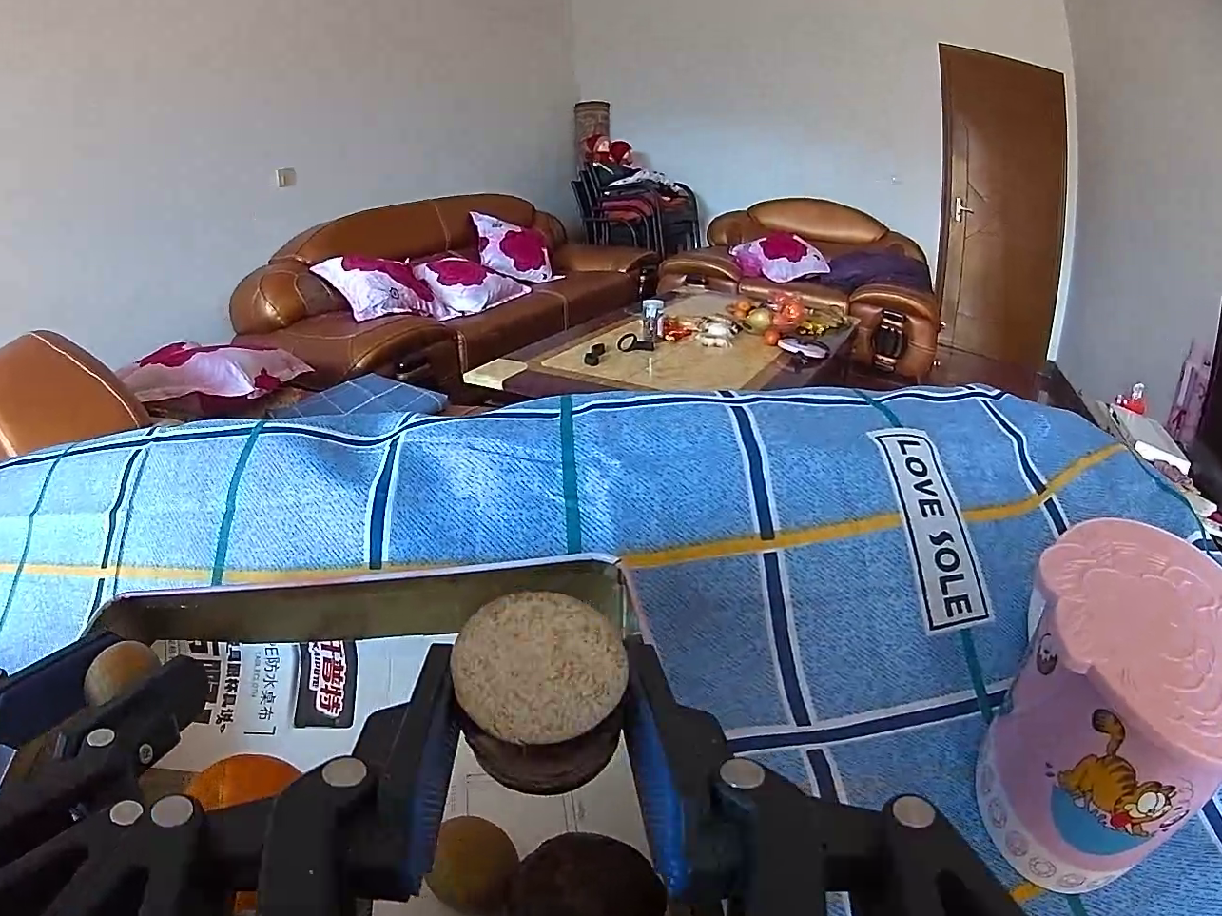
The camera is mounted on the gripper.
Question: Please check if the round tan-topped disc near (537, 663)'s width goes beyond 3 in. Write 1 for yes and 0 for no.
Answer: 0

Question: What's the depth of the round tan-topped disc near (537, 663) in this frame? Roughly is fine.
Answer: The range from the camera to the round tan-topped disc near (537, 663) is 0.10 m.

